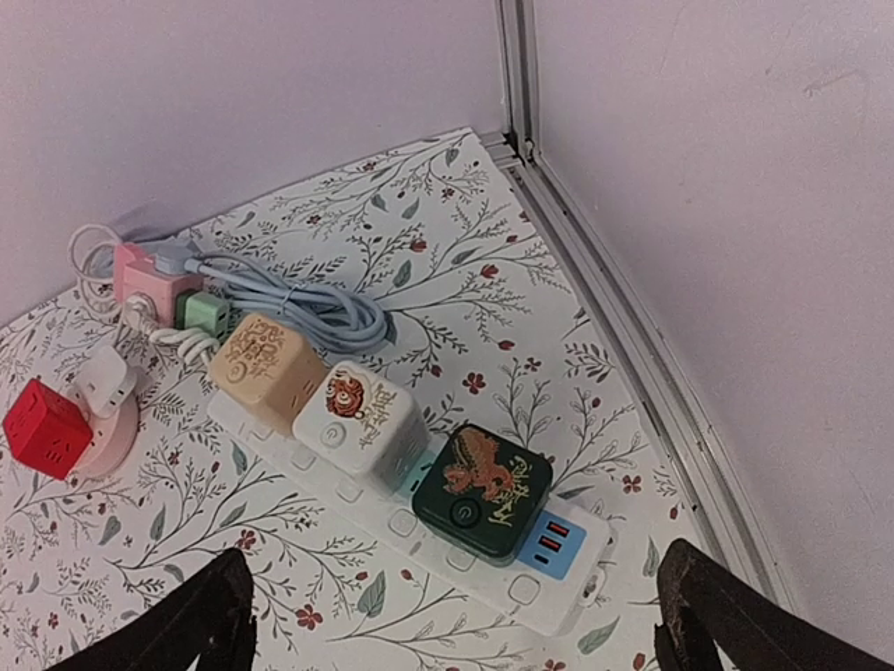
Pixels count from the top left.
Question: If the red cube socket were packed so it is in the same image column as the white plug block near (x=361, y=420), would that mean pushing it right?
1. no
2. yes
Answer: 2. yes

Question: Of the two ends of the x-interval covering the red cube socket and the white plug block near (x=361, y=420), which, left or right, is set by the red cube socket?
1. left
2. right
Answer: 1. left

